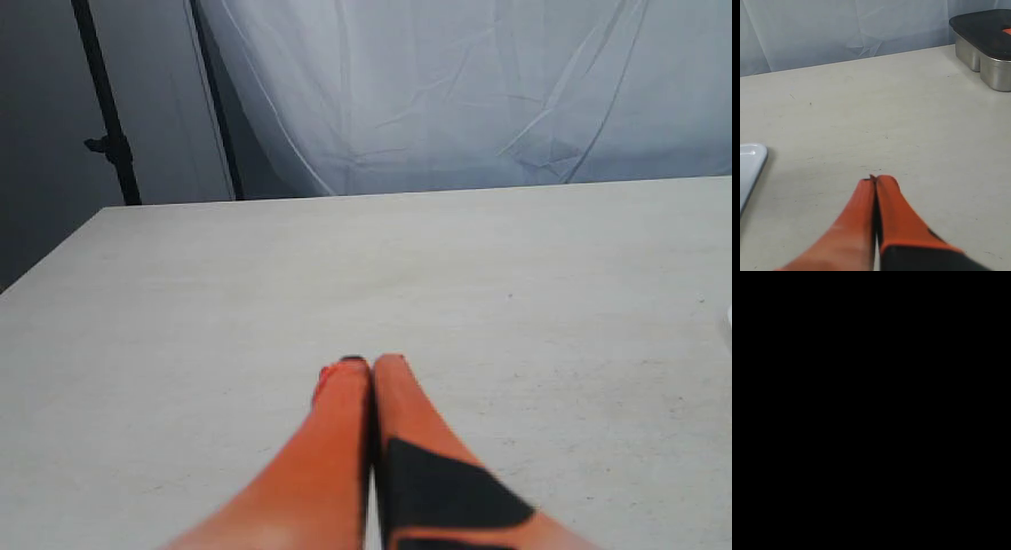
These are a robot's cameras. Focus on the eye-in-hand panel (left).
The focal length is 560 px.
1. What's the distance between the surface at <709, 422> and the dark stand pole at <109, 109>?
75.9 cm.
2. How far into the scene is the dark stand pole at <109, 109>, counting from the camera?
77.0 cm.
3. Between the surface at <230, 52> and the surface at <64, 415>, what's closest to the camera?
The surface at <64, 415>.
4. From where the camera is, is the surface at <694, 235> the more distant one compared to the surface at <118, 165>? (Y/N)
N.
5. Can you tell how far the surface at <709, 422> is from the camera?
36.2 cm.
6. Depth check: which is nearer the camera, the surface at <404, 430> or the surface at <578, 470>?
The surface at <404, 430>.
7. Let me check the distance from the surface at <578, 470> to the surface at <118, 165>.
71.1 cm.
